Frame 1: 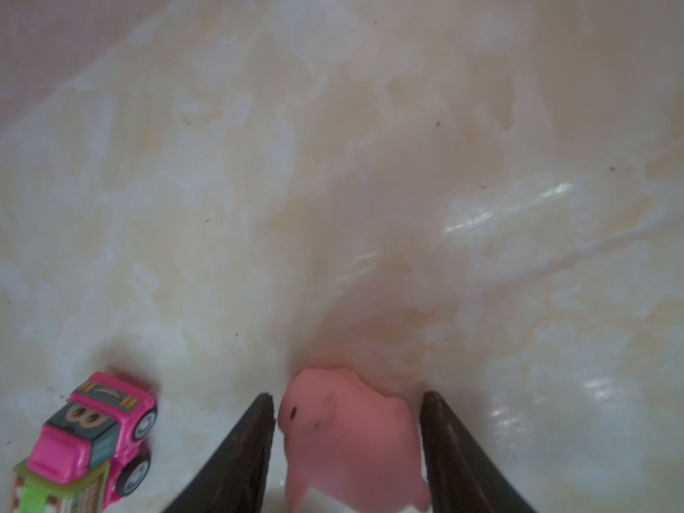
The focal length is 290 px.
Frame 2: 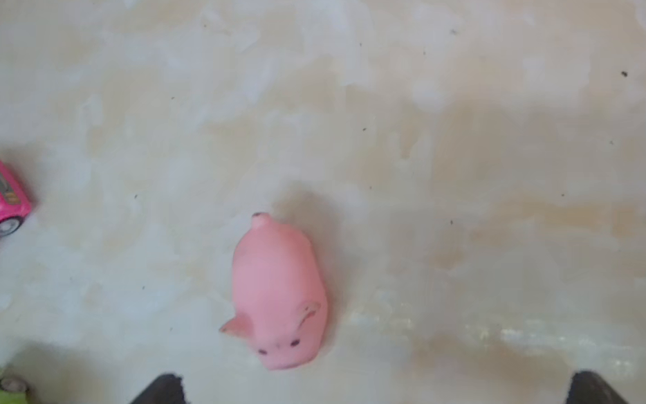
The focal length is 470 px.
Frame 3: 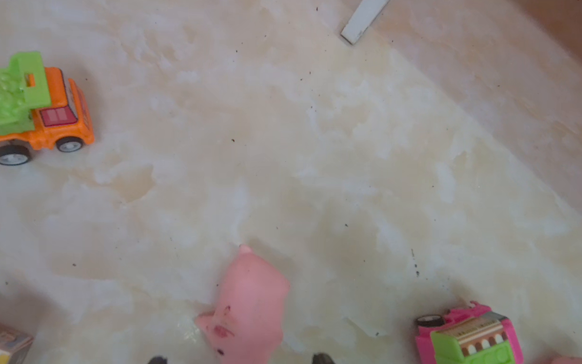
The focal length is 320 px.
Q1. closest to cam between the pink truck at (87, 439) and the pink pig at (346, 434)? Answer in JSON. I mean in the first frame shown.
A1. {"result": "pink pig"}

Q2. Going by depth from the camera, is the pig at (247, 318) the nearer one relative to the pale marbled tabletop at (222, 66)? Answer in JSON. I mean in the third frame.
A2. {"result": true}

